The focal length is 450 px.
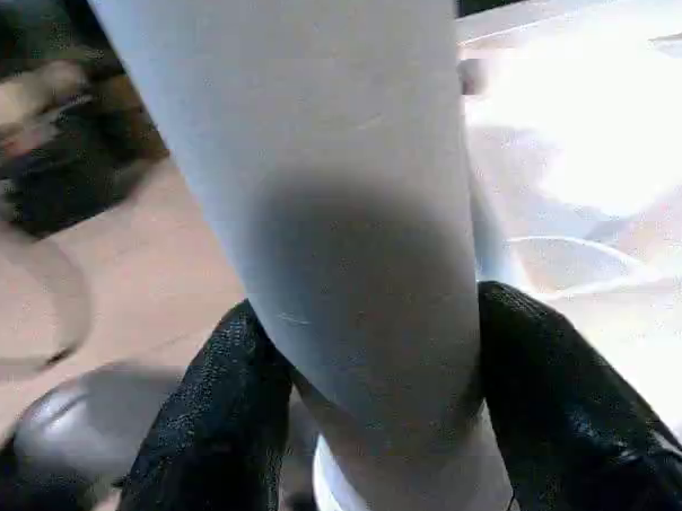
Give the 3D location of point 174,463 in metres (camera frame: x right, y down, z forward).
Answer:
(-0.023, 0.029, 0.062)

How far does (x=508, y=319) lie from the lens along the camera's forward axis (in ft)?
0.262

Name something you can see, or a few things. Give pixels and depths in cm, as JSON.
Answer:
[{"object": "leg", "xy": [348, 246], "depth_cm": 6.2}]

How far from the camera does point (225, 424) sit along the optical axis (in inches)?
2.60

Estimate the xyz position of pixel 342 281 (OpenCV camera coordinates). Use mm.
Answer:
(0, 4, 65)

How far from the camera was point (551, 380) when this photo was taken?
69 mm

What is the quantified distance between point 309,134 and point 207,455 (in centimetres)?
4.7

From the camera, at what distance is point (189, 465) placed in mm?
62

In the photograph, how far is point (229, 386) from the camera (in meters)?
0.071

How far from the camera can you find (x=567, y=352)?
71mm

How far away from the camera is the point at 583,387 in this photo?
2.59 inches

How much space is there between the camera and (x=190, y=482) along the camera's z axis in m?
0.061
